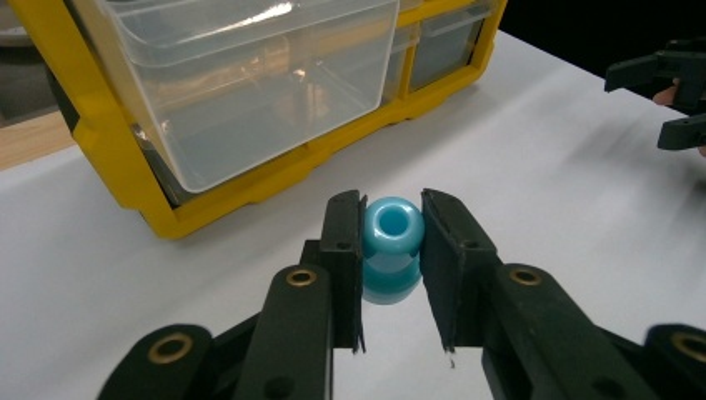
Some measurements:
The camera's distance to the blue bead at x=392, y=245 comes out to 9.0 cm.
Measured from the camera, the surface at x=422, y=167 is 34.5 cm away.
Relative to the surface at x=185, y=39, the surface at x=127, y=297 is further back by 14.5 cm.
